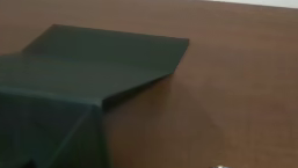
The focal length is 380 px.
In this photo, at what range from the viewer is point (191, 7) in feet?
1.997

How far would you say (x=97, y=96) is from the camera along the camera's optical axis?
29.8 centimetres

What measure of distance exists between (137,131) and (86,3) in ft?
1.085

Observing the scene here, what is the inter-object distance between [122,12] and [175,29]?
0.348 feet

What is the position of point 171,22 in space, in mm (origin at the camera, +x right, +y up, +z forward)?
(34, 93, 568)

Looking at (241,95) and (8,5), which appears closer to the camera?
(241,95)

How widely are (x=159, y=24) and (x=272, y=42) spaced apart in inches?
6.64

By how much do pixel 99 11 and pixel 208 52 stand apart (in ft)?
0.699

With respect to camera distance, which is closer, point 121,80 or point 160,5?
point 121,80

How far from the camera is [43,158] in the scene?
0.336 metres

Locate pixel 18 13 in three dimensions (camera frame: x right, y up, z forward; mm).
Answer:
(-200, 112, 623)

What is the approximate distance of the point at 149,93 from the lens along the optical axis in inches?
16.79

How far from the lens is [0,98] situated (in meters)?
0.315

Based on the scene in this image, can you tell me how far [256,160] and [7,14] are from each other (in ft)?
1.507

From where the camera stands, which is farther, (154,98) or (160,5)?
(160,5)

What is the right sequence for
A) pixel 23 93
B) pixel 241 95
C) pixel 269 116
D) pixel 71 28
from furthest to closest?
1. pixel 71 28
2. pixel 241 95
3. pixel 269 116
4. pixel 23 93

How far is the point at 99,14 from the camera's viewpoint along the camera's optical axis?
0.605 metres

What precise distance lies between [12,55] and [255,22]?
0.338 m

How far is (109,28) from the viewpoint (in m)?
0.560

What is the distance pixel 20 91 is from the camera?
12.09 inches

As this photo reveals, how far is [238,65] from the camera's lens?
45.8 cm

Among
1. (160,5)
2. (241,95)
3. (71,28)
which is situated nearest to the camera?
(241,95)

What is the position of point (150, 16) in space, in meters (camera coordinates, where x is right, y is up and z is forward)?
(0.003, 0.105, 0.587)
